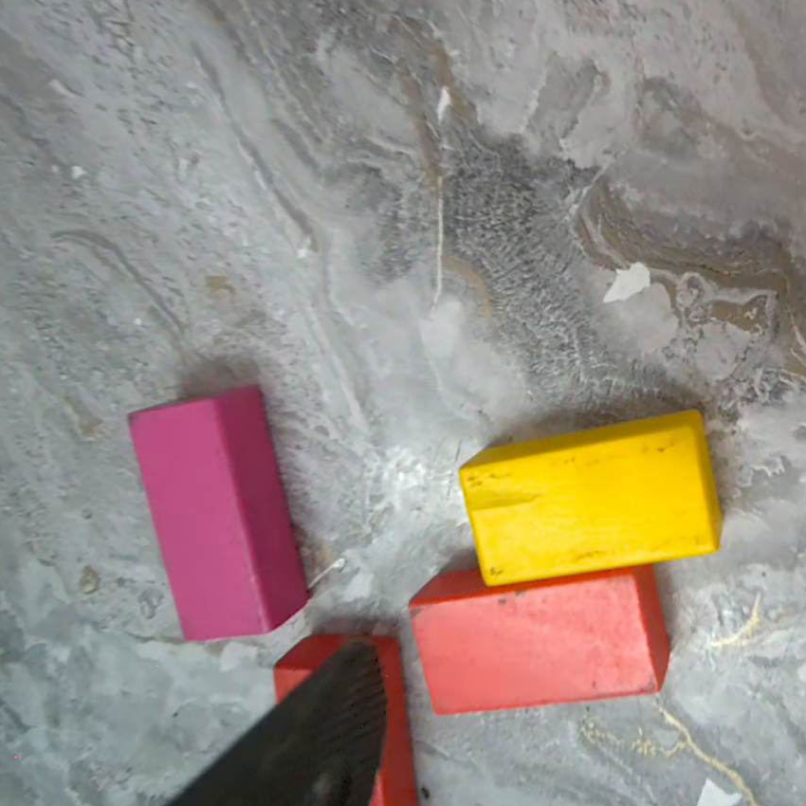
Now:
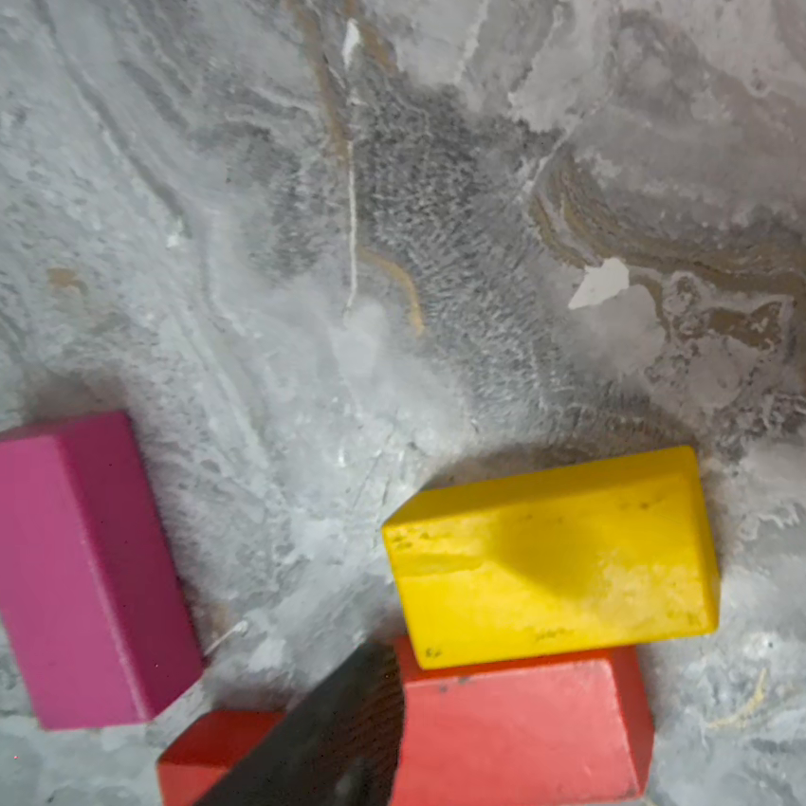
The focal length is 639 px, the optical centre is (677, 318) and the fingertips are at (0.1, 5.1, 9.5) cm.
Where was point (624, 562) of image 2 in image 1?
[646, 495]
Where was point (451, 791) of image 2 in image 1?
[504, 689]
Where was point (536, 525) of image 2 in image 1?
[578, 466]
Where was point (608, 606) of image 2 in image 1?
[633, 531]
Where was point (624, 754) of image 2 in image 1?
[644, 656]
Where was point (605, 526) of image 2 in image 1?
[631, 466]
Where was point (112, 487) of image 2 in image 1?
[248, 446]
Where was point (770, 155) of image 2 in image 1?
[757, 183]
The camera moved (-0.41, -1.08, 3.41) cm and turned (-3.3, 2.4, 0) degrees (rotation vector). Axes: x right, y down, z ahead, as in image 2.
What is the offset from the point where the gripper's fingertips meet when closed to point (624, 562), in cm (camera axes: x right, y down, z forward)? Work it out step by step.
Match in image 1: (646, 495)
Lens distortion: small
With the camera's turn undone = (646, 495) rotated by (3.3, -2.4, 0) degrees = (620, 456)
Shift in y = 456 - 562 = -106 px
Pixels from centre = 456 - 318 = 138 px
Depth = (focal length * move down - pixels from centre * move ahead) / shift = (639 * (-1.08) - 138 * 3.41) / (-106) = (-690.12 - 470.58) / (-106) = -1160.7 / (-106) = 11.0 cm
Right of the camera ~ -0.9 cm
Down from the camera ~ 3.9 cm
Offset = (right, down, depth) - fingertips = (-0.9, 3.9, 11.0) - (0.1, 5.1, 9.5) = (-1.0, -1.2, 1.5) cm
Between the fingers? no
